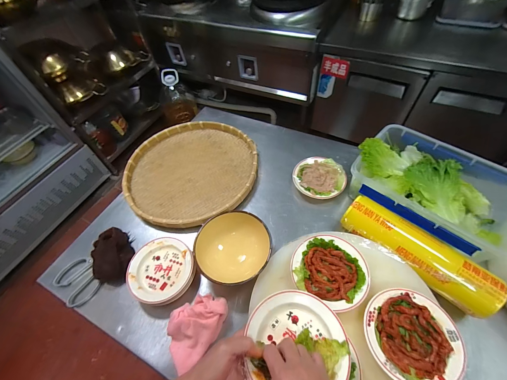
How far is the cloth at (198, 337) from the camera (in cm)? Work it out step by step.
Edge pixels: (225, 298), (173, 363)
True span ≈ 18.0 cm
Apparent span = √((225 − 173)² + (363 − 298)²) = 83 px
Focal length ≈ 240 px
Depth = focal length × true span / apparent span = 240 × 18.0 / 83 = 52.0 cm
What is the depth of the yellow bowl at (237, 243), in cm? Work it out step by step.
Edge pixels: (192, 248), (271, 248)
True span ≈ 19.9 cm
Apparent span = 271 − 192 = 79 px
Depth = focal length × true span / apparent span = 240 × 19.9 / 79 = 60.5 cm
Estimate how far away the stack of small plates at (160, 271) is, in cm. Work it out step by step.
Edge pixels: (126, 271), (195, 271)
True span ≈ 17.4 cm
Apparent span = 195 − 126 = 69 px
Depth = focal length × true span / apparent span = 240 × 17.4 / 69 = 60.5 cm
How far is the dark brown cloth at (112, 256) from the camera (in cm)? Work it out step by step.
Edge pixels: (113, 226), (113, 285)
True span ≈ 15.6 cm
Apparent span = 285 − 226 = 59 px
Depth = focal length × true span / apparent span = 240 × 15.6 / 59 = 63.5 cm
